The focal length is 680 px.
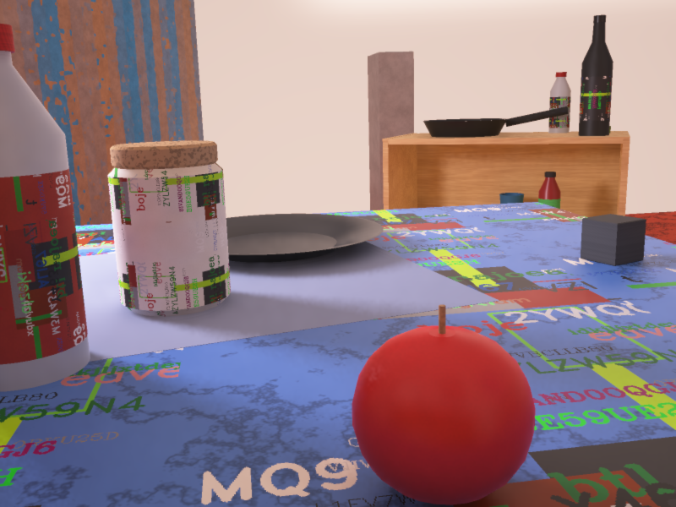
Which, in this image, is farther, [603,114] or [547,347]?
[603,114]

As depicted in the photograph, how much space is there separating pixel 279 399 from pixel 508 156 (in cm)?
189.8

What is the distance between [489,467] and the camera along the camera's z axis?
221 millimetres

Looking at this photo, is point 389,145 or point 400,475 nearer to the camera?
point 400,475

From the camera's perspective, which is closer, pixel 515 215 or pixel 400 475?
pixel 400 475

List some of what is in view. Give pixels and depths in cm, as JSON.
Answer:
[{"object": "jar", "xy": [169, 226], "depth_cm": 45.6}, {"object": "plate", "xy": [294, 236], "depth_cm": 73.0}, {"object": "cube", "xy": [613, 239], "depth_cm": 57.7}]

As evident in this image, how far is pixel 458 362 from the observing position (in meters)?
0.226

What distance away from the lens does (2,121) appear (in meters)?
0.334

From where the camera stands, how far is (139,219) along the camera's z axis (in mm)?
455

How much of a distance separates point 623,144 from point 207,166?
148.0 cm

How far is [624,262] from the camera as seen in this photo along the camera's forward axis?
58.4 cm

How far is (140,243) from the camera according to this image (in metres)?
0.459

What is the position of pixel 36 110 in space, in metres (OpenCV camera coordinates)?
(-0.156, -0.074, 0.352)

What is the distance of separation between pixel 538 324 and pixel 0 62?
344 mm

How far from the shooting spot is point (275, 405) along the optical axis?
1.081ft

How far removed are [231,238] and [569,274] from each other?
0.349 meters

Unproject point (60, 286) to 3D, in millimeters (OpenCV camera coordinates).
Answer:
(-148, 17, 362)

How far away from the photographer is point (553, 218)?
818 millimetres
